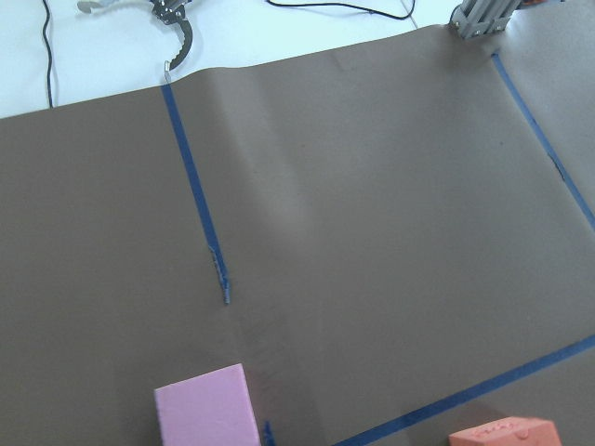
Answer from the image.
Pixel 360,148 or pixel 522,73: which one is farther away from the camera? The farther one is pixel 522,73.
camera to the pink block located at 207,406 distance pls Looks like 32.1 cm.
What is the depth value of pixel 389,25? About 55.6 cm from the camera.
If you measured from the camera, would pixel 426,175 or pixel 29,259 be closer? Pixel 29,259 is nearer.
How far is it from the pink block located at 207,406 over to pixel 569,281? Approximately 35.7 cm.
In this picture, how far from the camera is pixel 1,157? Its depth is about 39.7 cm.
